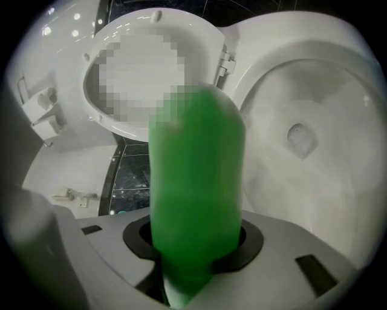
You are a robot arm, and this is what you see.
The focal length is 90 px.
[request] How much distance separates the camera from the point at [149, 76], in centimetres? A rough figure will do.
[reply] roughly 18 centimetres
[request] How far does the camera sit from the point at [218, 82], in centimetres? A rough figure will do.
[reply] roughly 18 centimetres
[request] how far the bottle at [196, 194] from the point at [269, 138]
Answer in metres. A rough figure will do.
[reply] roughly 0.29 metres
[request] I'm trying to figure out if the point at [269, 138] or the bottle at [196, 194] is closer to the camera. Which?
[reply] the bottle at [196, 194]
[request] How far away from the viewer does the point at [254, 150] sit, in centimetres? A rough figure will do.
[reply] roughly 25 centimetres
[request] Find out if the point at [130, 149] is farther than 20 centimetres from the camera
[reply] yes
